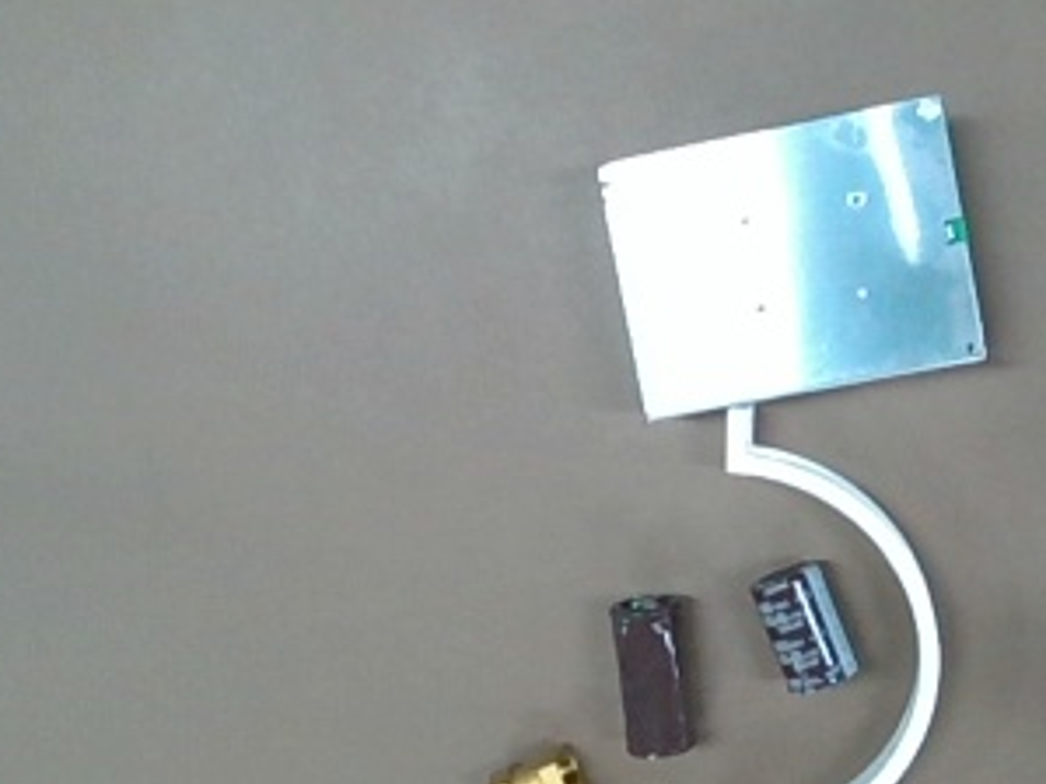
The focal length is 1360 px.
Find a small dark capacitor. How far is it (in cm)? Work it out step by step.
Position in the image: (655, 708)
Endpoints: (644, 595), (660, 755)
Span in pixels = sqrt((660 - 644)**2 + (755 - 595)**2) = 161 px
Real span ~ 6.6 cm
Depth = focal length * real span / span in pixels = 1360 * 6.6 / 161 = 55.8 cm
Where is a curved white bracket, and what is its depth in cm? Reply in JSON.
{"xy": [788, 470], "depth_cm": 52.9}
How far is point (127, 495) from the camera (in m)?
0.60
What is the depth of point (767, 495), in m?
0.56
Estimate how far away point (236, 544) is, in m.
0.59
